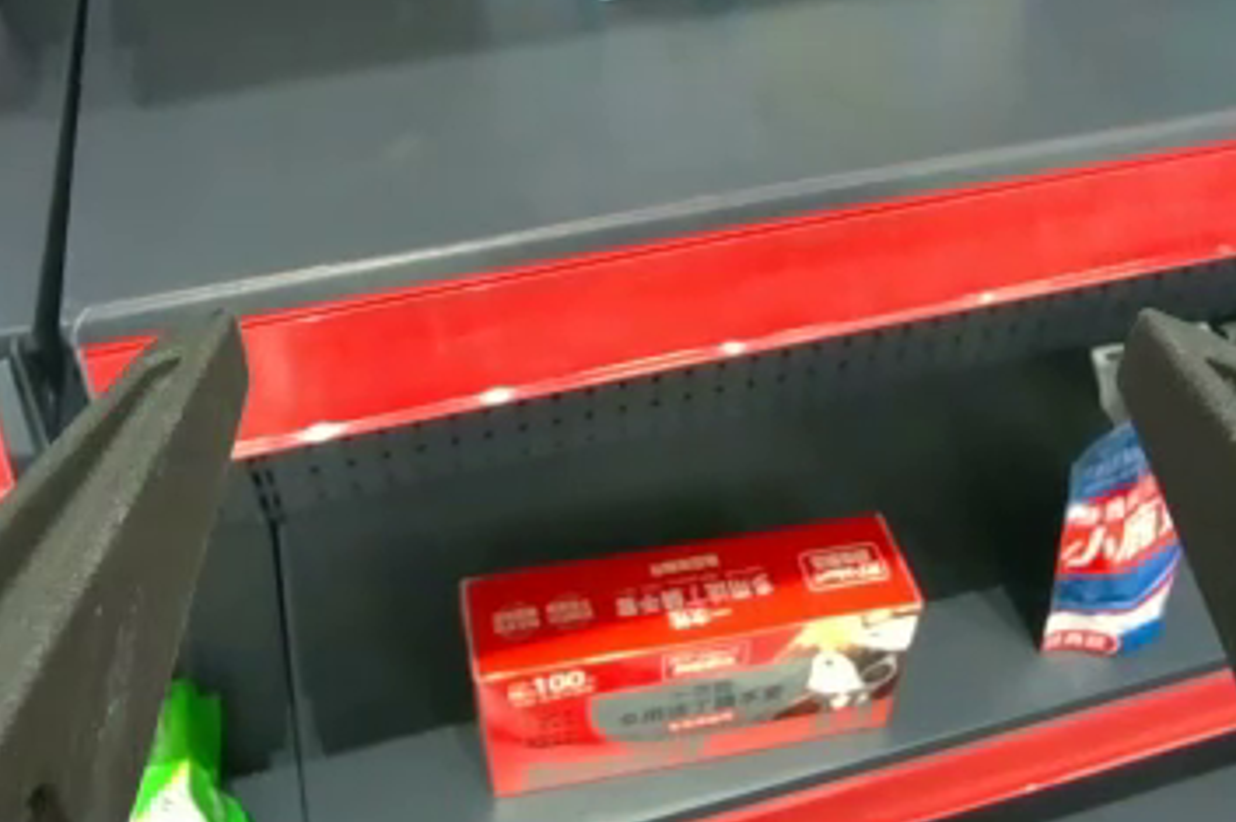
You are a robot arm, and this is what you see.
length of the red box (cm): 24
